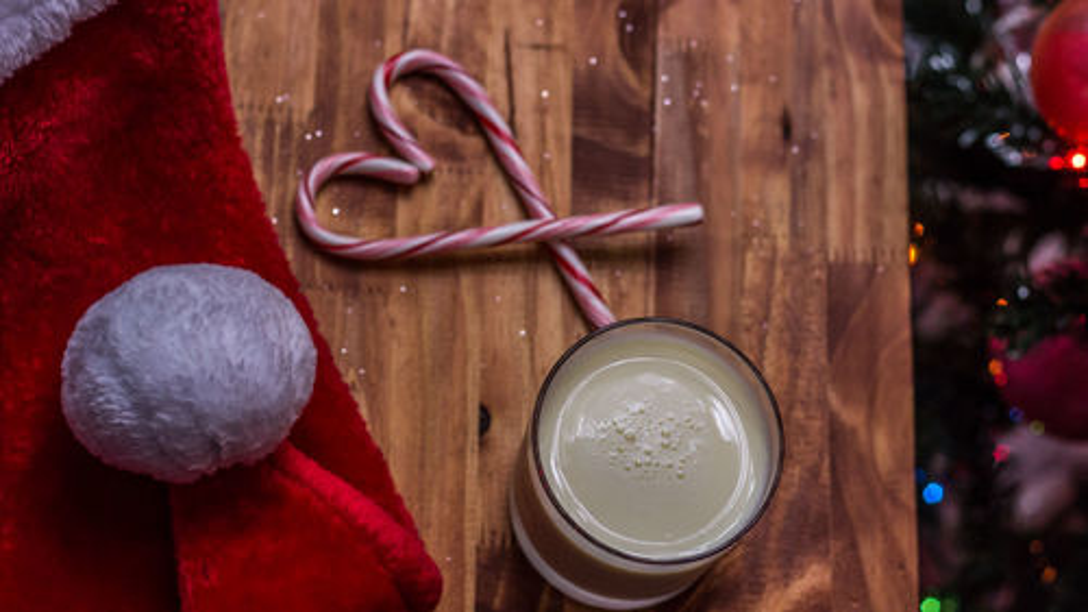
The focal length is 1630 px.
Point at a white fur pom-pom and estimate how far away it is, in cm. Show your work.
Position in the image: (188, 371)
Opposite edges: (62, 401), (312, 343)
Apparent size = sqrt((312 - 62)**2 + (401 - 343)**2) = 257 px
True size ~ 7.8 cm
Depth = focal length * true size / apparent size = 1630 * 7.8 / 257 = 49.5 cm
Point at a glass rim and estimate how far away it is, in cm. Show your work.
Position in the image: (773, 423)
Opposite edges: (549, 373), (769, 506)
Apparent size = sqrt((769 - 549)**2 + (506 - 373)**2) = 257 px
True size ~ 8.2 cm
Depth = focal length * true size / apparent size = 1630 * 8.2 / 257 = 52.0 cm
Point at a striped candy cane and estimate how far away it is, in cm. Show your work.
Position in the image: (510, 164)
Opposite edges: (331, 155), (697, 221)
Apparent size = sqrt((697 - 331)**2 + (221 - 155)**2) = 372 px
True size ~ 13.3 cm
Depth = focal length * true size / apparent size = 1630 * 13.3 / 372 = 58.3 cm
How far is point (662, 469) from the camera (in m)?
0.527
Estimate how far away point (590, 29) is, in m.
0.609
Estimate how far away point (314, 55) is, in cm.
59.6
